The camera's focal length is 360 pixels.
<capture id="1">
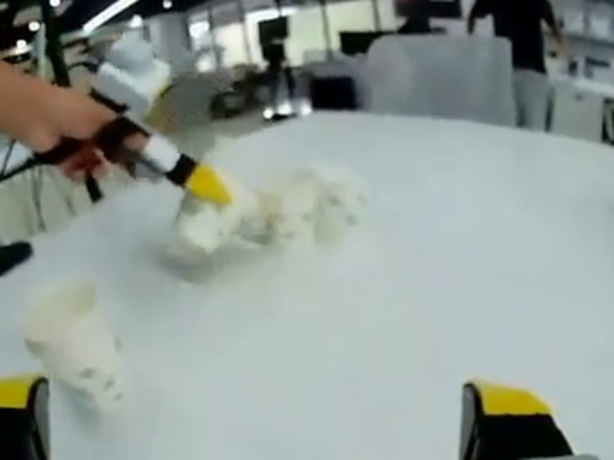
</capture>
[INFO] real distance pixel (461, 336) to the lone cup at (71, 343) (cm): 30.2
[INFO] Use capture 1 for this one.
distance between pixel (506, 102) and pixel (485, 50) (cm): 16.1
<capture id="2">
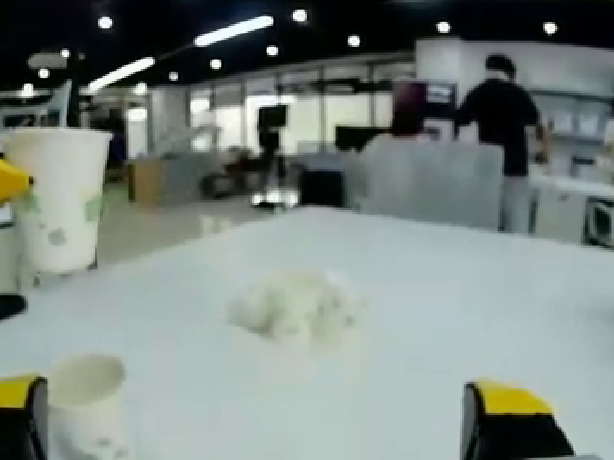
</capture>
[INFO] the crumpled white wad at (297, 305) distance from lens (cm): 43.0
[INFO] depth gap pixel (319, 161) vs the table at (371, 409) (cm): 460.6
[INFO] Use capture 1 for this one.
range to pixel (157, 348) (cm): 30.5
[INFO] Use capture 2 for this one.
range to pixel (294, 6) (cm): 396.2
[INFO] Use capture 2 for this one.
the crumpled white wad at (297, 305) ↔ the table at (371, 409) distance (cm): 15.4
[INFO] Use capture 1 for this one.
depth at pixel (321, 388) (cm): 26.1
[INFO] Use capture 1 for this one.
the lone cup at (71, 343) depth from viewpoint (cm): 19.1
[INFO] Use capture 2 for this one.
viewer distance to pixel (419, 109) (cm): 288.3
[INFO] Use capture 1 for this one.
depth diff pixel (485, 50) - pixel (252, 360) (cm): 59.5
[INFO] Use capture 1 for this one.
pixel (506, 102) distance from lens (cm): 90.0
